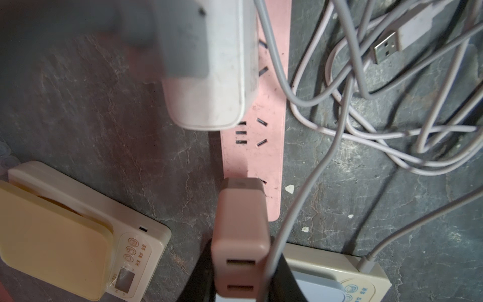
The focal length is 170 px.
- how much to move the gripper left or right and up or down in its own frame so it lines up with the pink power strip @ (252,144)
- Right 0.009 m; up 0.038 m.
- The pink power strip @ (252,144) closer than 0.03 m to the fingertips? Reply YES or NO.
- NO.
